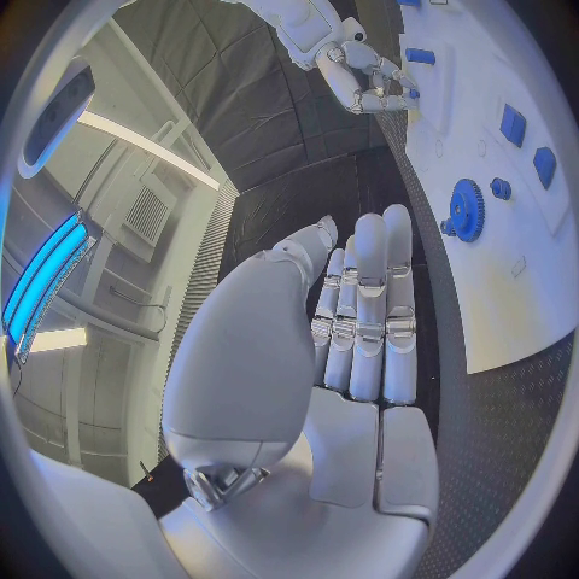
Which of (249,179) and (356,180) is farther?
(249,179)

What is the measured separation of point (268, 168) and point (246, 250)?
631 millimetres

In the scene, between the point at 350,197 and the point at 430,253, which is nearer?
the point at 430,253

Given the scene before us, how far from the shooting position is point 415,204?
269 millimetres

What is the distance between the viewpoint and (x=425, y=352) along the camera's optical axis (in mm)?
496

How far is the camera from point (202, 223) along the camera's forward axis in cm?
157.0

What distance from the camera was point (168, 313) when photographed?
50.51 inches

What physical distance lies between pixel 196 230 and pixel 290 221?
1189mm

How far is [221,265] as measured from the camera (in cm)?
119.2

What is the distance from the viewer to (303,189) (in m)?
1.055

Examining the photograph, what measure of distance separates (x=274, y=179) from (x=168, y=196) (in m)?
1.464

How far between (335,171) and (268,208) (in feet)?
1.742

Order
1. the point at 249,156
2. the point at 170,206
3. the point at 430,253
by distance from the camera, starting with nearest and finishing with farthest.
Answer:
the point at 430,253 → the point at 249,156 → the point at 170,206

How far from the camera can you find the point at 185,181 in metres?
1.906

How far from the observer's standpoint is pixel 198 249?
141.5 cm

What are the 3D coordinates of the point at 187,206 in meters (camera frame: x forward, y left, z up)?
(1.879, 1.443, 0.925)

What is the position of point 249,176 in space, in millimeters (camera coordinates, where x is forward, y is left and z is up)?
(1319, 390, 825)

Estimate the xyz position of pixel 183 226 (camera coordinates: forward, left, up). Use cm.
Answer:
(171.3, 134.2, 64.0)

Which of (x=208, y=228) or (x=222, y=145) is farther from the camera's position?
(x=208, y=228)

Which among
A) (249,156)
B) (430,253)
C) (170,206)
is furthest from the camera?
(170,206)

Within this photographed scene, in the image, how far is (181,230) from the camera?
169.3 centimetres

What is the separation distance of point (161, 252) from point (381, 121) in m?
2.316

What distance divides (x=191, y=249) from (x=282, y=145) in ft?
3.878
